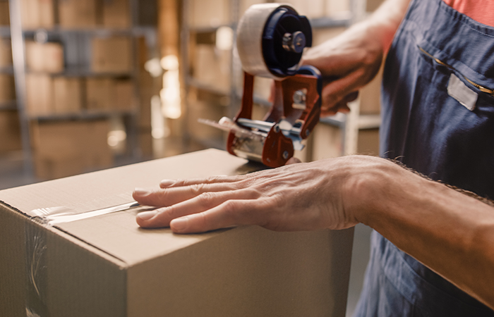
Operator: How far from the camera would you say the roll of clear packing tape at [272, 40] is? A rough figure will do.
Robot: About 657mm.
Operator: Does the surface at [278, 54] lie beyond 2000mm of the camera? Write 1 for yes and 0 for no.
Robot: 0
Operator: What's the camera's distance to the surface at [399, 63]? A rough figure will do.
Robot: About 734mm.
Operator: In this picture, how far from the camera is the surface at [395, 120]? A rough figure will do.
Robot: About 736mm.
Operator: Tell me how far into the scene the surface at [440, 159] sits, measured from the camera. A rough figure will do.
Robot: About 647mm.
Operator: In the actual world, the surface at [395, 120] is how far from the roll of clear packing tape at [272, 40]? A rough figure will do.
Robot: About 192mm.
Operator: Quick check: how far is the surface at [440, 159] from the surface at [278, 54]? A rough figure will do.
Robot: About 212mm.
